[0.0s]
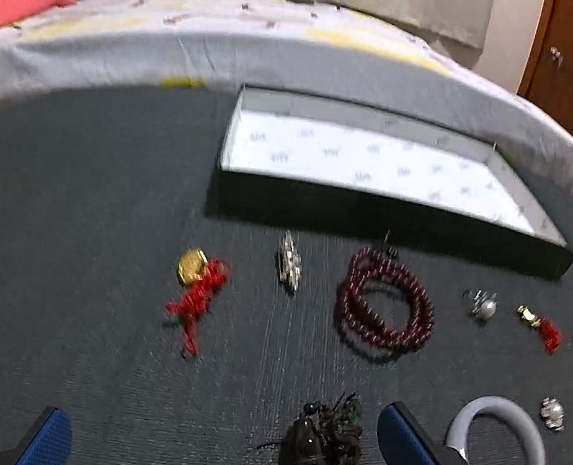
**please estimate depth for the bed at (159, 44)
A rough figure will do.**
Approximately 55 cm.

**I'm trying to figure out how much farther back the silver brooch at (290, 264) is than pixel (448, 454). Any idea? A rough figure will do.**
Approximately 15 cm.

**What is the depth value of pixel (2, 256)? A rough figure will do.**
Approximately 20 cm.

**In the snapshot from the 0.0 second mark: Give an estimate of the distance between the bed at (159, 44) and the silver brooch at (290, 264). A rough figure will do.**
Approximately 51 cm.

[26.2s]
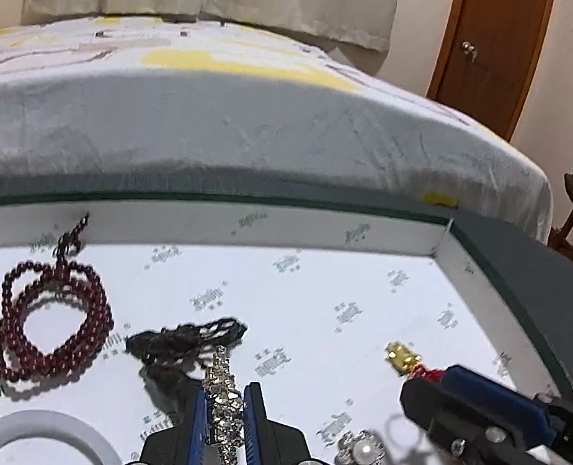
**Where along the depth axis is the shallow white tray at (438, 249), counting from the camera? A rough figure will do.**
Approximately 28 cm.

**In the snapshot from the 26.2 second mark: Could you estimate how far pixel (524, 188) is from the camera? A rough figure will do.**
Approximately 52 cm.

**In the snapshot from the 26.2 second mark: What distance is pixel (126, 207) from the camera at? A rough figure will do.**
Approximately 20 cm.

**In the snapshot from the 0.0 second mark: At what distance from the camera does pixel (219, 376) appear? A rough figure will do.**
Approximately 17 cm.

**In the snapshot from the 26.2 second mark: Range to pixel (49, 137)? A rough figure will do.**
Approximately 33 cm.

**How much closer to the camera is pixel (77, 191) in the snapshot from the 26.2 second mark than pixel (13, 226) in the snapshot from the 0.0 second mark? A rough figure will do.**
3 cm.

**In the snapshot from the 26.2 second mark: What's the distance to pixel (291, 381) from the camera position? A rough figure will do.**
Approximately 16 cm.

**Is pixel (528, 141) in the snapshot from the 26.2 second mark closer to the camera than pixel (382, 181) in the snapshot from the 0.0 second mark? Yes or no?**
No.

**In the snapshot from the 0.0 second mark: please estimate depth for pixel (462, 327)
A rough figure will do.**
Approximately 23 cm.

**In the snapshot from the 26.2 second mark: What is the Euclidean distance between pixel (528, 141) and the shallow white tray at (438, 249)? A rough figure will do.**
Approximately 257 cm.

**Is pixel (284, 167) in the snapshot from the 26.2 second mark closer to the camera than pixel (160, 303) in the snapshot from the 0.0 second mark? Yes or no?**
No.

